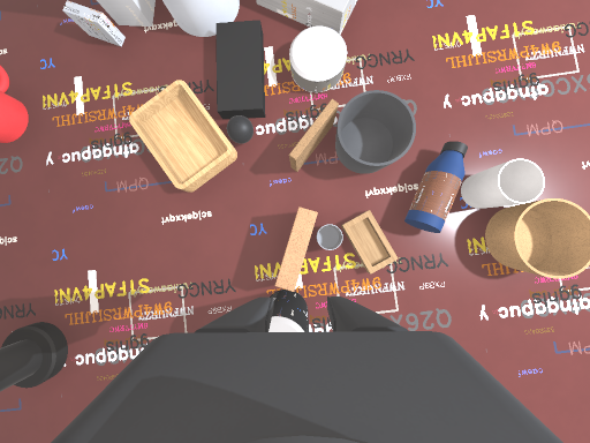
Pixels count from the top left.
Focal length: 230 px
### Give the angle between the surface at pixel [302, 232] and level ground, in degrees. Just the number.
0

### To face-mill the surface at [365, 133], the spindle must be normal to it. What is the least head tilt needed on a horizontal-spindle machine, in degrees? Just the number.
90

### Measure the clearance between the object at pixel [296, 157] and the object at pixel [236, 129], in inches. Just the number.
3

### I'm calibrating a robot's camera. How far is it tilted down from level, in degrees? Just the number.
86

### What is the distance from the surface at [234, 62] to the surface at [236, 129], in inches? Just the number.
4

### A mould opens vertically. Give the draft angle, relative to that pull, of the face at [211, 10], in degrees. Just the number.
1

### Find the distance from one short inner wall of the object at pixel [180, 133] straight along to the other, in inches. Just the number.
5

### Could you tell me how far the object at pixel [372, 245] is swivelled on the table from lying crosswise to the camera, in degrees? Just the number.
61

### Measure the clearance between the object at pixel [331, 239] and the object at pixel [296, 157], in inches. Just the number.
4

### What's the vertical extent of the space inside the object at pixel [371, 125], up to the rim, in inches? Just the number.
2

